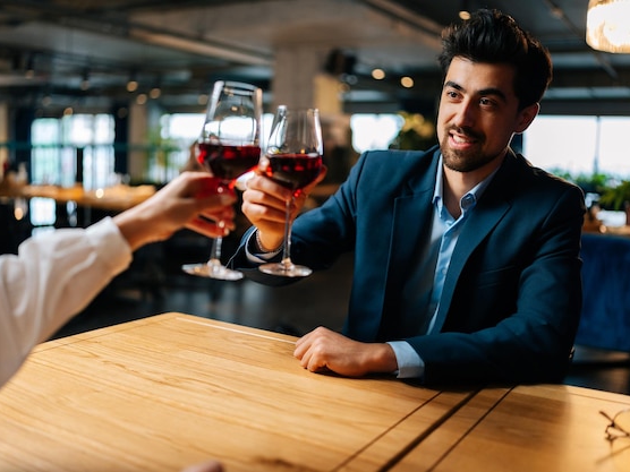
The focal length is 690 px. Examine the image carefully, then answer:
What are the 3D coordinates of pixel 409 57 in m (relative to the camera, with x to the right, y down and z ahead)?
(1.91, -3.62, 14.06)

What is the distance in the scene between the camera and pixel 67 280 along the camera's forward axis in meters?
0.75

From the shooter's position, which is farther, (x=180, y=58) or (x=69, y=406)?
(x=180, y=58)

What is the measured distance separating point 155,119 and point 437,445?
70.1 feet

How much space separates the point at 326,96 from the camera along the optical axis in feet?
38.5

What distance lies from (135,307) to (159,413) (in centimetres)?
518

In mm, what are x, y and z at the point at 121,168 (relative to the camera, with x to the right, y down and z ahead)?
(-5637, -1984, 20202)

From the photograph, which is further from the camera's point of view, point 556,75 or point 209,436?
point 556,75

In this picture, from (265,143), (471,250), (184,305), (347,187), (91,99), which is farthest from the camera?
(91,99)

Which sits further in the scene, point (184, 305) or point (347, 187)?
point (184, 305)

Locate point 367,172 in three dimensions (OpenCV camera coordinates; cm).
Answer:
(15, -18, 197)

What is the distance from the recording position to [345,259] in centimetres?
936

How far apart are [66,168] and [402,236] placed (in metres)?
10.1

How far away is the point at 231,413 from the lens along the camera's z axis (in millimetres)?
1046

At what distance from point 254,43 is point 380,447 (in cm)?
1138

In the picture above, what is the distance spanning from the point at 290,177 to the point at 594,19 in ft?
9.37

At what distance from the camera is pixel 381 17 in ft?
31.4

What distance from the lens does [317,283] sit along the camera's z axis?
7673 millimetres

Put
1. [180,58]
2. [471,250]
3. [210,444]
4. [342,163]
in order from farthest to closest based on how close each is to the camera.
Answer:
[180,58] > [342,163] > [471,250] > [210,444]

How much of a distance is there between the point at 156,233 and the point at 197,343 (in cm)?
65

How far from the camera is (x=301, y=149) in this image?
4.14 feet

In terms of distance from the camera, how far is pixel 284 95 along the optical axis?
38.0 ft

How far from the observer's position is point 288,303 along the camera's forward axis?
6443mm
